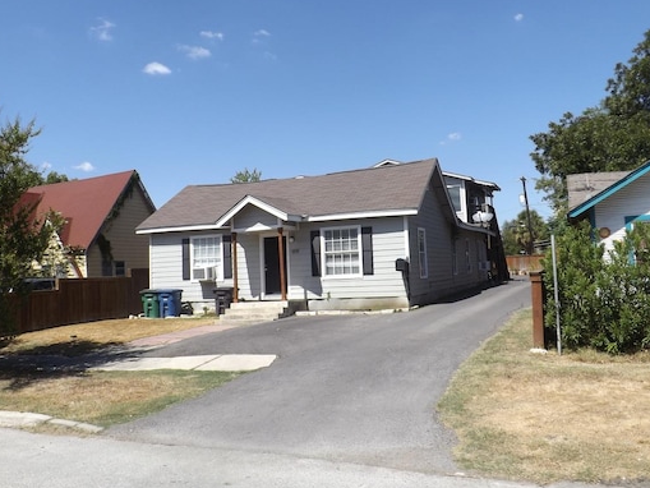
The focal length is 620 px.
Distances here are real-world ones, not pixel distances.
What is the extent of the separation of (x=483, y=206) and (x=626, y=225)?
17.6 meters

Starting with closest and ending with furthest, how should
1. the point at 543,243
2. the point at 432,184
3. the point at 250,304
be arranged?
the point at 543,243
the point at 250,304
the point at 432,184

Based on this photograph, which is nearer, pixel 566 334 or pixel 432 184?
pixel 566 334

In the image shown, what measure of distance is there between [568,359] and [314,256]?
10654 millimetres

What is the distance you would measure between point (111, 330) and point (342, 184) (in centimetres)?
931

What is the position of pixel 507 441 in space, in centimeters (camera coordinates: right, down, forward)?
(175, 190, 611)

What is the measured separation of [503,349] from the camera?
35.6ft

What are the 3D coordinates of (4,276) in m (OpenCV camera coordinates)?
(-5.52, 0.56, 10.43)

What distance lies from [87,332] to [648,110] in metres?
32.4

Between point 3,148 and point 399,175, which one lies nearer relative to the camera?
point 3,148

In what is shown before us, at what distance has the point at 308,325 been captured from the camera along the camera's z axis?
16.1 meters

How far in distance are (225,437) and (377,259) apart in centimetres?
1278

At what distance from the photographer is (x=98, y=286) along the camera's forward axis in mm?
22285

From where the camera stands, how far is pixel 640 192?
1589cm

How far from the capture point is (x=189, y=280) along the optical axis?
71.1 feet

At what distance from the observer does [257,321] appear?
17912 mm

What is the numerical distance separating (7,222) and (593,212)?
13.9 meters

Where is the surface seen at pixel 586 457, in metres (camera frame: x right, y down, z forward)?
(2.27, 1.86, 5.57)

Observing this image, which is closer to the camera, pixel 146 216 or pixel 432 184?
pixel 432 184

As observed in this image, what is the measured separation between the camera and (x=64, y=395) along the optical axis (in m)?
9.02

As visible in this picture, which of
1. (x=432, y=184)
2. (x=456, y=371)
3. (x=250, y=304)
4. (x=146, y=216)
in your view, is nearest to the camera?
(x=456, y=371)

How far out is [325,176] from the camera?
77.5 ft

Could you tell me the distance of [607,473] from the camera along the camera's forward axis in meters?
5.21
